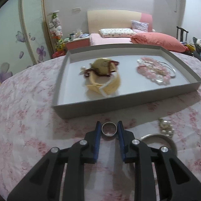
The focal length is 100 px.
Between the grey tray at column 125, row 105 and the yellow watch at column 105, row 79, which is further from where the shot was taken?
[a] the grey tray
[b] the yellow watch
b
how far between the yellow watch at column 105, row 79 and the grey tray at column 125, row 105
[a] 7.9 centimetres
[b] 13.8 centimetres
a
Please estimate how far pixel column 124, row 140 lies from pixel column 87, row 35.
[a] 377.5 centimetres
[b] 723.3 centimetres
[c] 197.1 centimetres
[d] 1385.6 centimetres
c
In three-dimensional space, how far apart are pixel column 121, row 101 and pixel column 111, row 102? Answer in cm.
1.4 centimetres
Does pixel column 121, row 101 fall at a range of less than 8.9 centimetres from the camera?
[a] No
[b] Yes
a
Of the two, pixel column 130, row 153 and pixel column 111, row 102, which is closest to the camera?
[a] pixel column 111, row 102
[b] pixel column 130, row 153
b
